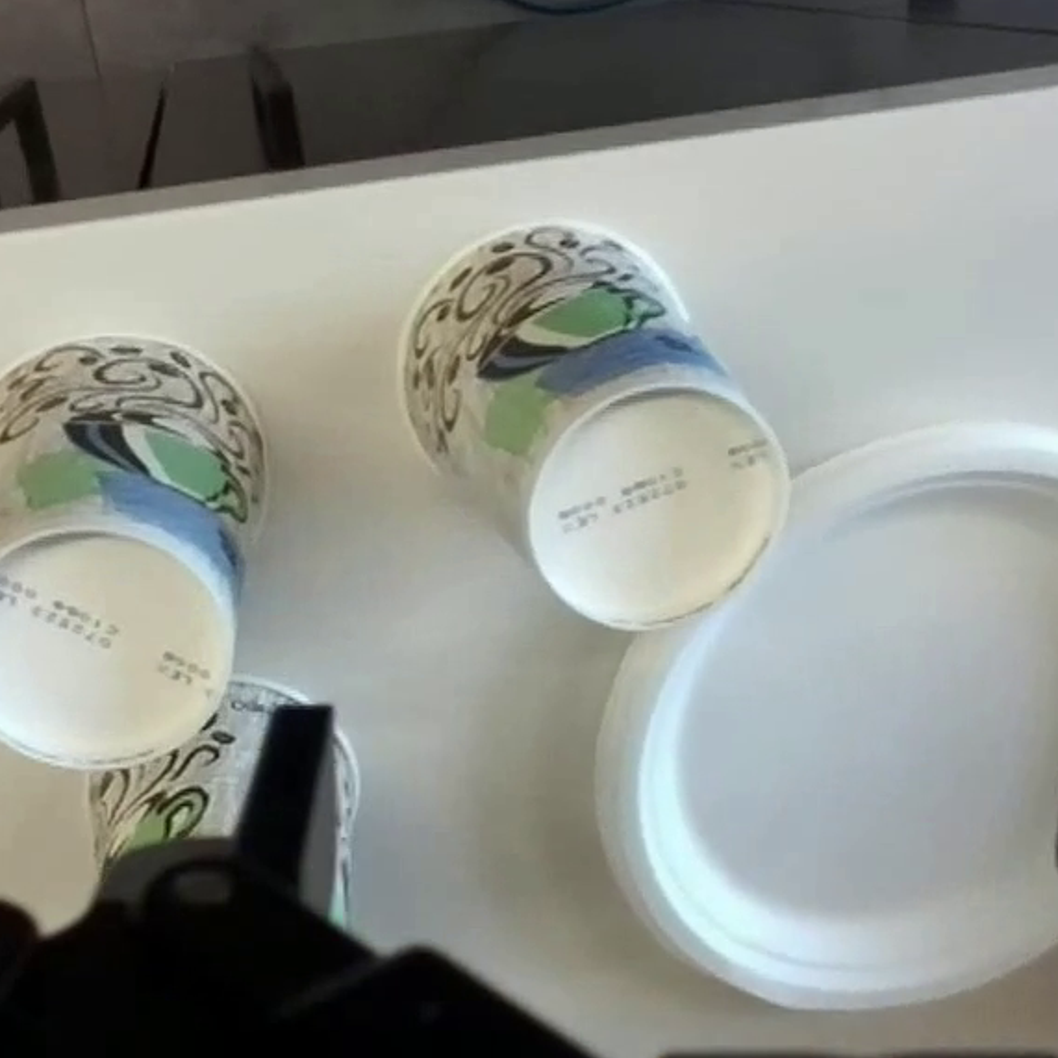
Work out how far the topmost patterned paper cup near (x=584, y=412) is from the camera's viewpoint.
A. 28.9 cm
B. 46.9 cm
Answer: A
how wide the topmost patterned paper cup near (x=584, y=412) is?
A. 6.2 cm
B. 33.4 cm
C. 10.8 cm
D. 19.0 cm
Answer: A
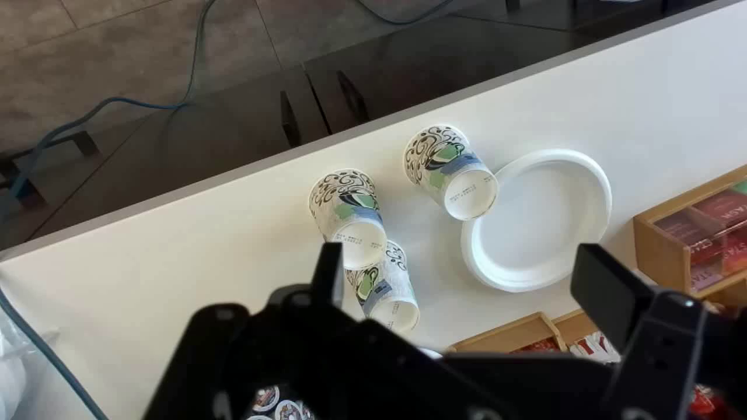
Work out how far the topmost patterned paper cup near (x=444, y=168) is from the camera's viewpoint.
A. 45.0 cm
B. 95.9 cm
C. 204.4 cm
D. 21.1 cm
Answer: A
